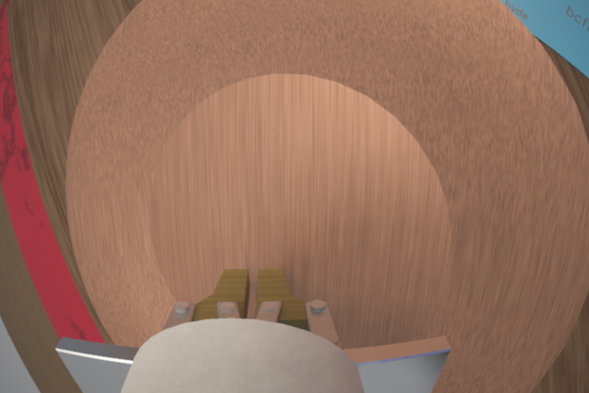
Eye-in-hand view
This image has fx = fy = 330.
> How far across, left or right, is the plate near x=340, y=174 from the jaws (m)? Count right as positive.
0.033
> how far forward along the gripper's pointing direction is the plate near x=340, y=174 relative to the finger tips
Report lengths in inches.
0.3
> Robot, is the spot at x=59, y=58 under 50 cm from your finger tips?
yes
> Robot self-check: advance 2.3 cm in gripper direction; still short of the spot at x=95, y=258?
yes
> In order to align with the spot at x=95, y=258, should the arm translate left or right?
left
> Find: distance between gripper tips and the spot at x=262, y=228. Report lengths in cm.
2.2
